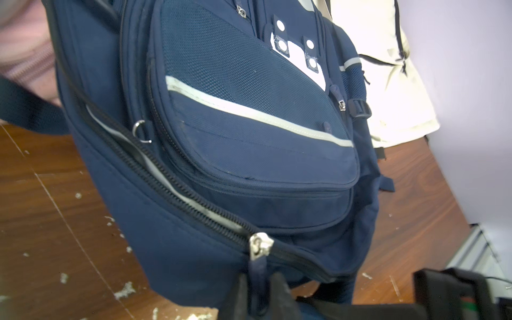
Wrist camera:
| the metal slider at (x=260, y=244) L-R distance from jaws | right by 0.1 inches |
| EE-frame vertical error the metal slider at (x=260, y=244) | up by 0.6 inches |
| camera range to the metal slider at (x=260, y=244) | 3.4 inches |
